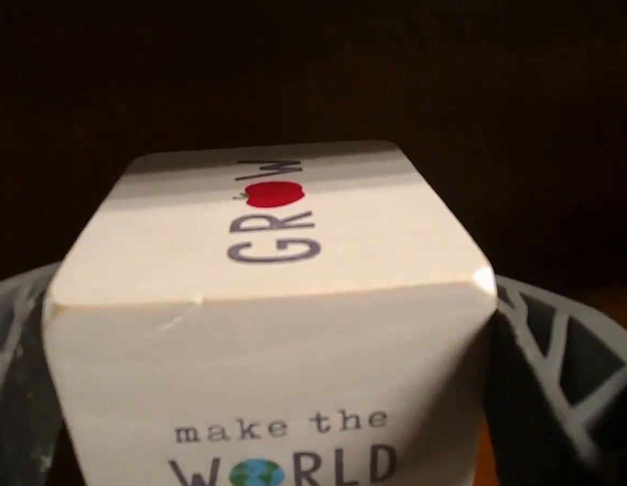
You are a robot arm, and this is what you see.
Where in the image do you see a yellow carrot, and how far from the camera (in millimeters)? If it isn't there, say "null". null
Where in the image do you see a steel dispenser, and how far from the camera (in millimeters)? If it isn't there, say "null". null
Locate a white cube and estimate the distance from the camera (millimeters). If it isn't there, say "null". (263, 360), 88 millimetres
